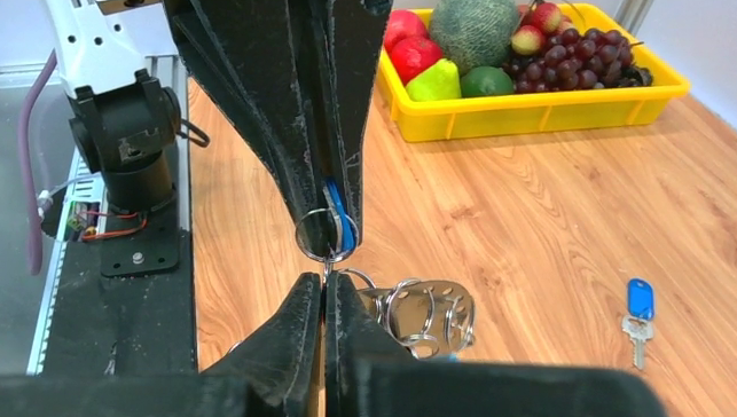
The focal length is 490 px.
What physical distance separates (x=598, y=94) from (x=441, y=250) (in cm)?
28.8

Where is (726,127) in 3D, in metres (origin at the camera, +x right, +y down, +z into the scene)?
(0.475, -0.107, 0.704)

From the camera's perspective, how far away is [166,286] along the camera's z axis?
42.9 centimetres

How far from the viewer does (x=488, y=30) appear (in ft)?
2.12

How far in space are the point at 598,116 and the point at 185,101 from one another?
20.94 inches

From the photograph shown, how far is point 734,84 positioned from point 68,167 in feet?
2.86

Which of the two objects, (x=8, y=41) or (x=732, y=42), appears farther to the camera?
(x=732, y=42)

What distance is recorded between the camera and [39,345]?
1.223 ft

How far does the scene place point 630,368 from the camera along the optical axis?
0.43 metres

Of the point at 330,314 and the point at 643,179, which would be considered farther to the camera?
the point at 643,179

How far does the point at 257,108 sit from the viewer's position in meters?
0.11

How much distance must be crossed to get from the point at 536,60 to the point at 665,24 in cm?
33.2

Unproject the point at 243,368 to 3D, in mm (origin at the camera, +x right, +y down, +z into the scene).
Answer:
(-20, 26, 77)

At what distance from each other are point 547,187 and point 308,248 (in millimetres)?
488

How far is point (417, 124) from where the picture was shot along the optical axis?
0.59m

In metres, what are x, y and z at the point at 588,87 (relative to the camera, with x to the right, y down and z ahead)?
(0.266, -0.147, 0.630)

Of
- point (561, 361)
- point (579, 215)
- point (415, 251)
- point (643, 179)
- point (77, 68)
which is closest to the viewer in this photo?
point (77, 68)

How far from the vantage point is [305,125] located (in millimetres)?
118

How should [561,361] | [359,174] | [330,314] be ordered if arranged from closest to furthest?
[330,314] → [359,174] → [561,361]

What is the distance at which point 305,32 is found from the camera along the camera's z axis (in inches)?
4.16

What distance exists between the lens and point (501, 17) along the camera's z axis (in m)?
0.65

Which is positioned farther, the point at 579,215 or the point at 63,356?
the point at 579,215

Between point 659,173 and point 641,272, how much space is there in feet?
0.57
